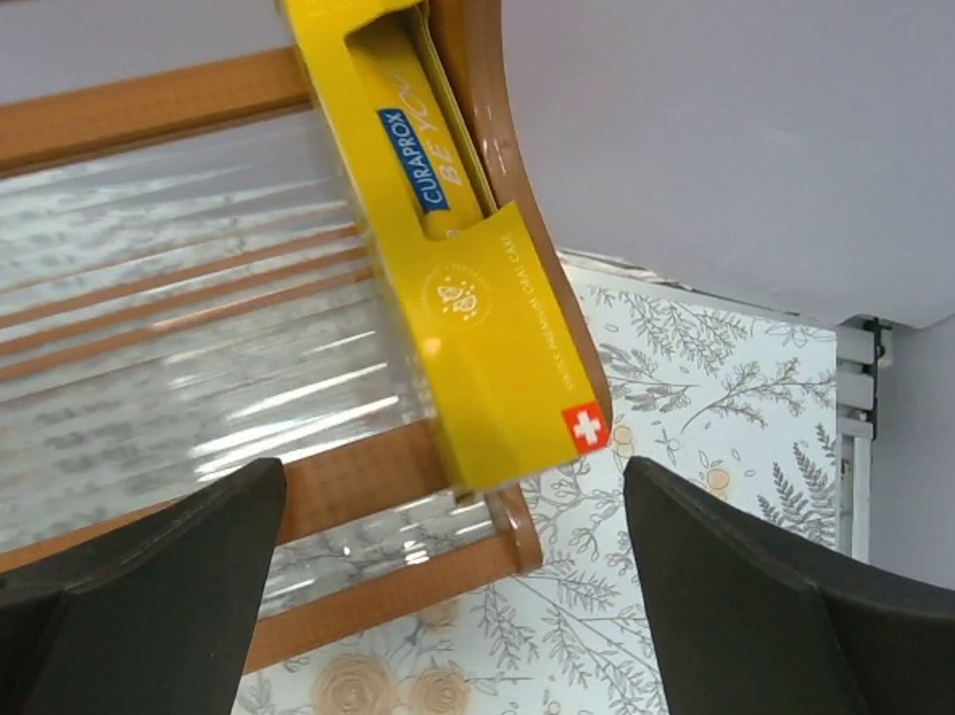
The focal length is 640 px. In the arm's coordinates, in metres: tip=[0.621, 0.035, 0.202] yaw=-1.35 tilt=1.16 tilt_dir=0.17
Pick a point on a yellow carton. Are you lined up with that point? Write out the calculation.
Yellow carton: pixel (459, 263)
Going straight down, the gripper lands at: (452, 473)
Offset right in the picture ≈ -0.001 m
Offset up in the picture ≈ 0.046 m
Picture right, in the arm's axes = (cos(yaw), sin(yaw)) = (cos(-1.35), sin(-1.35)) = (0.219, -0.976)
Picture up, in the arm's axes = (-sin(yaw), cos(yaw)) = (0.976, 0.219)
Move = offset right × picture right + offset up × picture up = -0.001 × (0.219, -0.976) + 0.046 × (0.976, 0.219) = (0.045, 0.011) m
New position = tip + move = (0.621, 0.035) + (0.045, 0.011) = (0.666, 0.046) m
Length of the move = √(0.045² + 0.011²) = 0.046 m
Lined up (within 0.02 m)? 0.046 ≥ 0.02, so no
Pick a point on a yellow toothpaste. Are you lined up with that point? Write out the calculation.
Yellow toothpaste: pixel (387, 63)
Going straight down, the gripper lands at: (452, 473)
Offset right in the picture ≈ -0.019 m
Offset up in the picture ≈ 0.107 m
Picture right, in the arm's axes = (cos(yaw), sin(yaw)) = (cos(-1.35), sin(-1.35)) = (0.219, -0.976)
Picture up, in the arm's axes = (-sin(yaw), cos(yaw)) = (0.976, 0.219)
Move = offset right × picture right + offset up × picture up = -0.019 × (0.219, -0.976) + 0.107 × (0.976, 0.219) = (0.100, 0.042) m
New position = tip + move = (0.621, 0.035) + (0.100, 0.042) = (0.721, 0.077) m
Length of the move = √(0.100² + 0.042²) = 0.108 m
Lined up (within 0.02 m)? 0.108 ≥ 0.02, so no
